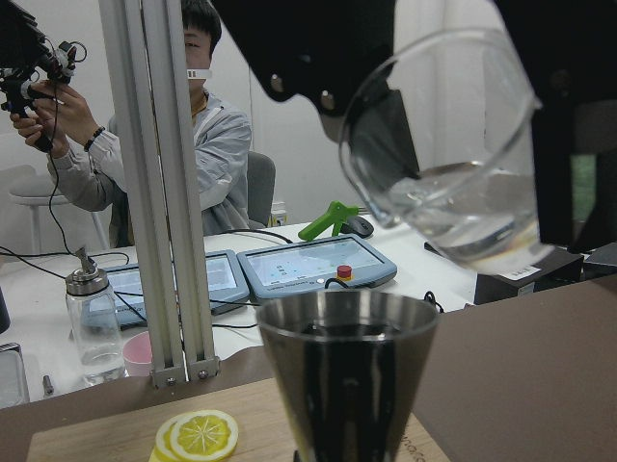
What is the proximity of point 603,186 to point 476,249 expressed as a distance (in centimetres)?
3.7

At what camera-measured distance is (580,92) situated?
95 millimetres

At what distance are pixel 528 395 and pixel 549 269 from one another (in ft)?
1.429

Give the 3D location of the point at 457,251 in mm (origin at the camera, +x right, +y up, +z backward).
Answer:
(46, -6, -140)

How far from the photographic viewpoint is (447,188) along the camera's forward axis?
0.130 m

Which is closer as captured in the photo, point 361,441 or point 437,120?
point 361,441

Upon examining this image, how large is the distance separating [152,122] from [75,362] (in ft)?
1.575

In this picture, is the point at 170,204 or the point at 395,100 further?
the point at 170,204

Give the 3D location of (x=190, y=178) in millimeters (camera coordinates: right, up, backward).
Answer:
(-109, 51, -412)

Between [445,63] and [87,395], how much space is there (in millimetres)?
482

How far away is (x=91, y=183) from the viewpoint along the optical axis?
1146 millimetres

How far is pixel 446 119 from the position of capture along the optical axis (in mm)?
134

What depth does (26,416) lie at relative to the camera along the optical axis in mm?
437

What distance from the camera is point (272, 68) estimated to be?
0.472 ft

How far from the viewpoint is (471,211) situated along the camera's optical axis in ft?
0.405

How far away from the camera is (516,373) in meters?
0.493

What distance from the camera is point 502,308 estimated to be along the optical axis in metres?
0.627

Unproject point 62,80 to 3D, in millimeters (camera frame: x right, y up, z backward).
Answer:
(-507, 316, -919)

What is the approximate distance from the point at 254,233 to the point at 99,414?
77.4 centimetres

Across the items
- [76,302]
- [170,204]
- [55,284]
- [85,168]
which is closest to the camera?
[170,204]

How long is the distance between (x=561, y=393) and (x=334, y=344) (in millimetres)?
470

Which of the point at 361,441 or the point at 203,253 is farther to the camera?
the point at 203,253

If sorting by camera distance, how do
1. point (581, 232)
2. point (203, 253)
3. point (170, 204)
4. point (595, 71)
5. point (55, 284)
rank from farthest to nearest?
point (55, 284), point (203, 253), point (170, 204), point (581, 232), point (595, 71)
